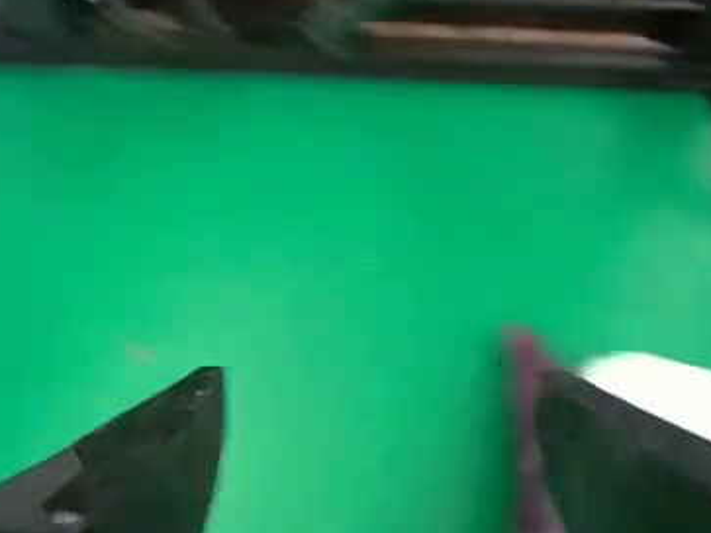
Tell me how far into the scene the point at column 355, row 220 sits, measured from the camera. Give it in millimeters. 302mm.
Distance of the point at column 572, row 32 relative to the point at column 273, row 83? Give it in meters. 0.184m.
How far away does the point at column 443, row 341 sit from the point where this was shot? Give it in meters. 0.270m.
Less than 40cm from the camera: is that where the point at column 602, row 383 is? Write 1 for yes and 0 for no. 1
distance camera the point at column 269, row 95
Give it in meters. 0.346m.
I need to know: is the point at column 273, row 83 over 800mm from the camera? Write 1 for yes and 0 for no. 0
